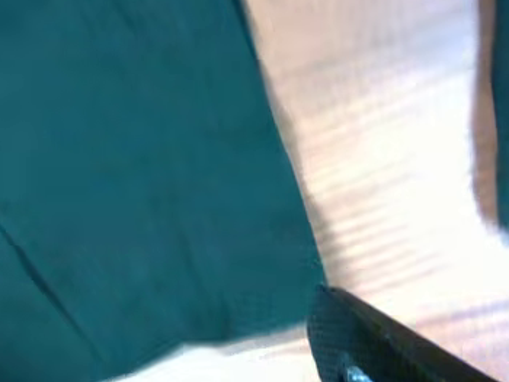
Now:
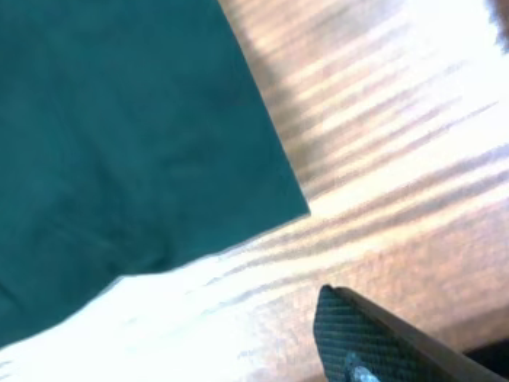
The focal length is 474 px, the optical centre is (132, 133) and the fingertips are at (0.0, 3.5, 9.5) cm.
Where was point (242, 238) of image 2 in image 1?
[285, 329]
